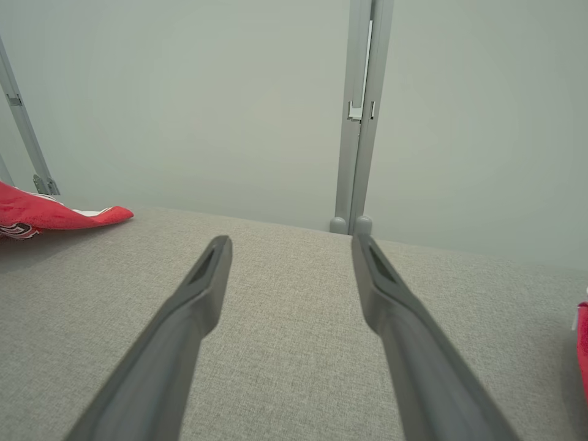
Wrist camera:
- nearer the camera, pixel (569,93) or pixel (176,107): pixel (569,93)
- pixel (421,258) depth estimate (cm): 37.5
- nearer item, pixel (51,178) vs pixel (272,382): pixel (272,382)
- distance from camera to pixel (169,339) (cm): 6.5
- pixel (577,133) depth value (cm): 52.3
